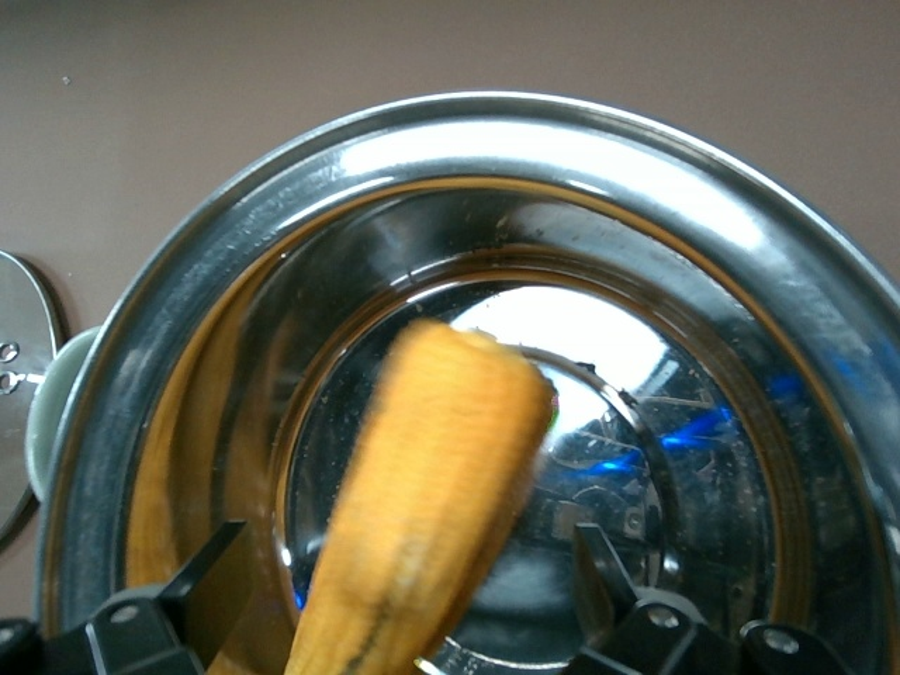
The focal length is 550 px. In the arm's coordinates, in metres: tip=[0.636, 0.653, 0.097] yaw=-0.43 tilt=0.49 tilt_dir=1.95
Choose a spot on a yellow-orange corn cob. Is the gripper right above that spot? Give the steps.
Yellow-orange corn cob: pixel (436, 484)
Going straight down, the gripper lands at: (417, 537)
Gap right in the picture ≈ 0.012 m
Gap up in the picture ≈ 0.017 m
Picture right, in the arm's axes = (cos(yaw), sin(yaw)) = (cos(-0.43), sin(-0.43)) = (0.909, -0.417)
Picture up, in the arm's axes = (-sin(yaw), cos(yaw)) = (0.417, 0.909)
Move = gap right * picture right + gap up * picture up = 0.012 * (0.909, -0.417) + 0.017 * (0.417, 0.909) = (0.018, 0.010) m
New position = tip + move = (0.636, 0.653) + (0.018, 0.010) = (0.654, 0.663) m
Length of the move = sqrt(0.018^2 + 0.010^2) = 0.021 m
Lined up (within 0.02 m)? 0.021 >= 0.02, so no
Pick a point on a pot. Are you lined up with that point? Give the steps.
Pot: pixel (710, 331)
Going straight down, the gripper lands at: (417, 537)
Gap right in the picture ≈ 0.088 m
Gap up in the picture ≈ 0.059 m
Picture right, in the arm's axes = (cos(yaw), sin(yaw)) = (cos(-0.43), sin(-0.43)) = (0.909, -0.417)
Picture up, in the arm's axes = (-sin(yaw), cos(yaw)) = (0.417, 0.909)
Move = gap right * picture right + gap up * picture up = 0.088 * (0.909, -0.417) + 0.059 * (0.417, 0.909) = (0.105, 0.017) m
New position = tip + move = (0.636, 0.653) + (0.105, 0.017) = (0.741, 0.670) m
Length of the move = sqrt(0.105^2 + 0.017^2) = 0.106 m
Lined up (within 0.02 m)? 0.106 >= 0.02, so no
